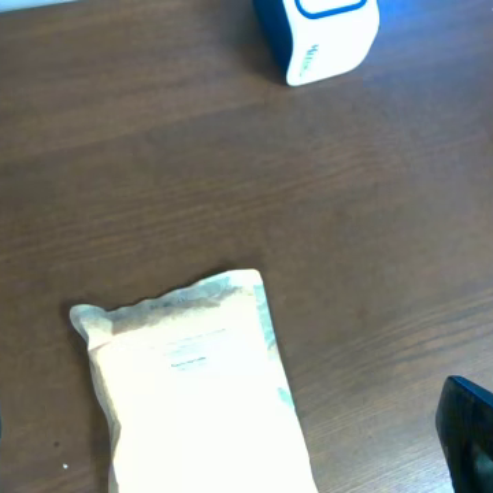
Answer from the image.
How far does the hand need to go straight ahead to be even with the packet seen at <188, 371>? Answer: Estimated 18.2 cm.
Looking at the gripper, is the packet seen at <188, 371> off to its left or its right? Answer: Pretty sure it's left.
